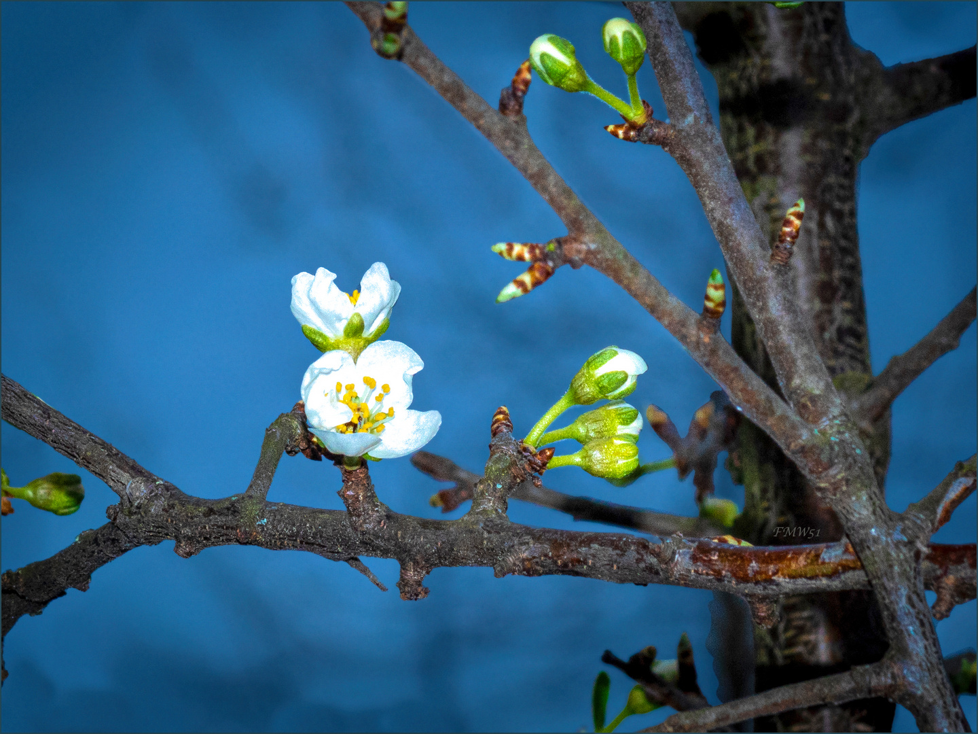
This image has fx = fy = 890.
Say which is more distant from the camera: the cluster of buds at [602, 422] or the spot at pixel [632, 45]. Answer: My answer is the cluster of buds at [602, 422].
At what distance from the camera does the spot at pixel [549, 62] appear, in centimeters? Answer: 12.7 cm, roughly.
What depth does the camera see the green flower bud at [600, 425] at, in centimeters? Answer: It's 14.9 cm away.
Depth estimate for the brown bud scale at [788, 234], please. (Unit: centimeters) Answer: 12.1 cm.
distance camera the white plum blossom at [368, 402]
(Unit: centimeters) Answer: Its depth is about 13.6 cm.
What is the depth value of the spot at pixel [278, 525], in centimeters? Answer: I'd estimate 13.4 cm.
